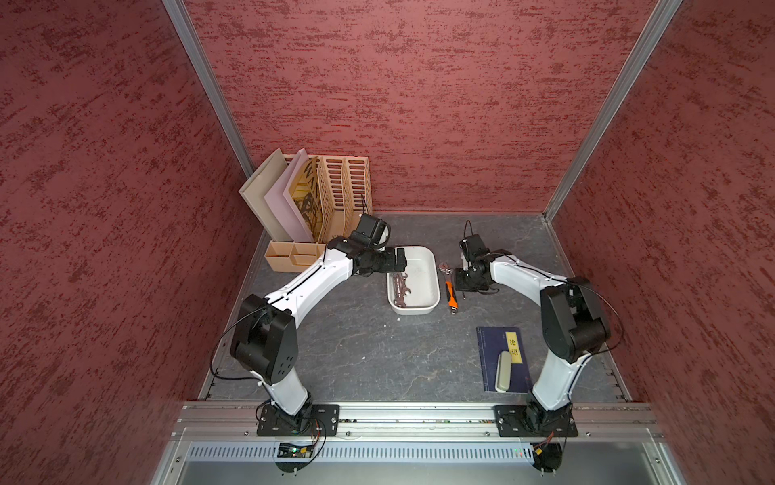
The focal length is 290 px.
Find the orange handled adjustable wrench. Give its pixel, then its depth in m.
(453, 304), 0.961 m
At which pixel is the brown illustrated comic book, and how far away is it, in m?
(308, 190), 1.011 m
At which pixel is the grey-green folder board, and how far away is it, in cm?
(254, 192), 89.0 cm
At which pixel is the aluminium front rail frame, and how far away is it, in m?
(375, 443), 0.744 m
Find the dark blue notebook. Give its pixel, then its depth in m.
(493, 341), 0.888 m
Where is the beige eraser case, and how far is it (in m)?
(503, 378), 0.796 m
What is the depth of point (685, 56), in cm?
68.8
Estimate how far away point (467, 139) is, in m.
1.006
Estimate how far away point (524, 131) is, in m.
0.978
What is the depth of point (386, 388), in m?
0.809
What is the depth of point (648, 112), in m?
0.787
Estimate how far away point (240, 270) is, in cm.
103.9
